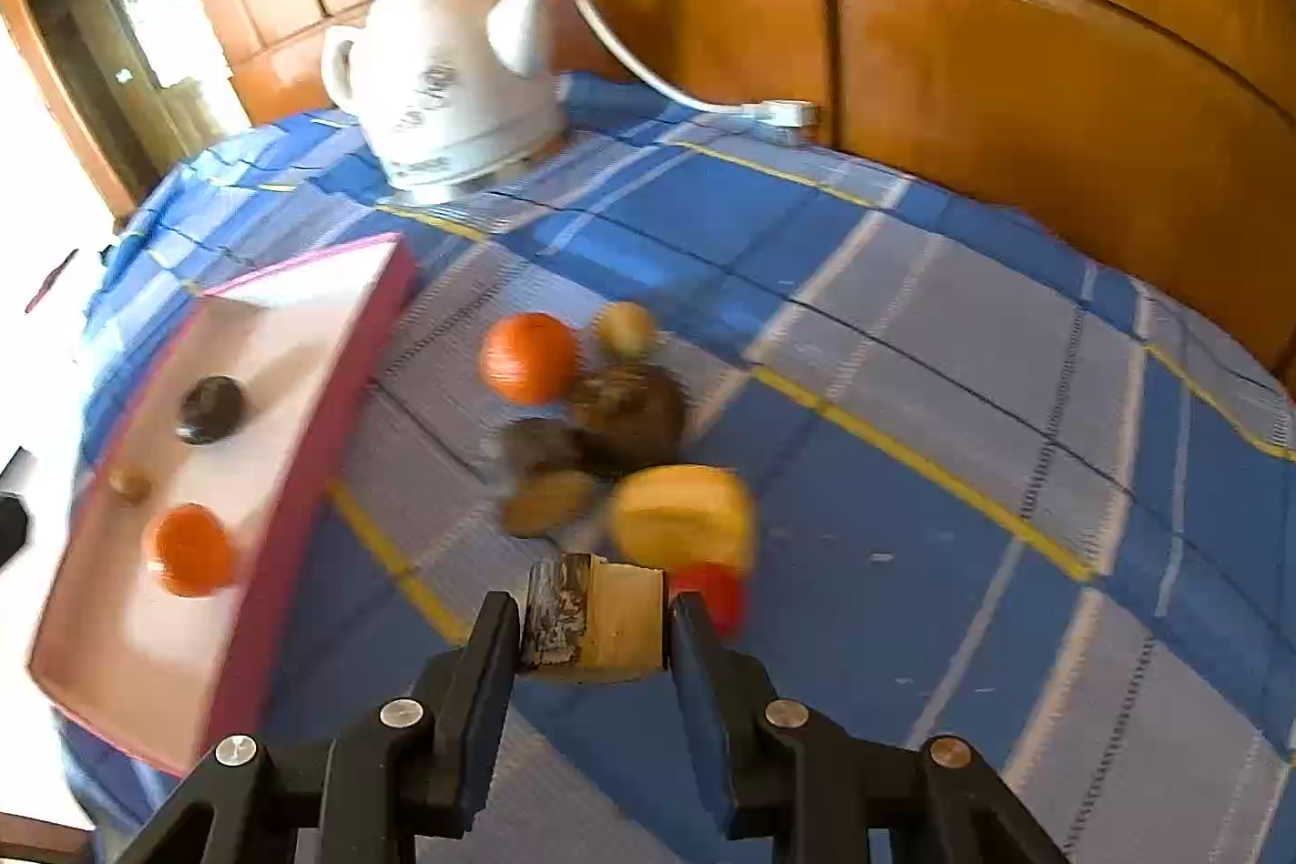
<question>If pixels are streamed from the bottom row upward, does the yellow fruit at (672,518) arrive before the white floral kettle?</question>
<answer>yes</answer>
<question>Sweeping sideways from the photo's centre, which direction gets you to the pink-rimmed white tray at (166,674) before you hit the edge, right or left?</question>
<answer>left</answer>
<question>From the camera's view, which side of the white floral kettle faces away from the yellow fruit at (672,518), right or left, so a sideways reach there won't hit the yellow fruit at (672,518)?</question>
<answer>left</answer>
<question>Which direction should a lid resting on the white floral kettle be shifted in the image to cover the yellow fruit at (672,518) instead, left or right?</question>
<answer>right</answer>
<question>A helper must lay a rope straight from the camera to one object. Which requires the shortest rope, the yellow fruit at (672,518) or the white floral kettle?</question>
<answer>the yellow fruit</answer>
<question>If the yellow fruit at (672,518) and the white floral kettle were lined up directly in front of the lens without changing how far each is from it, which would be at least partly hidden, the yellow fruit at (672,518) or the white floral kettle?</question>
<answer>the white floral kettle</answer>
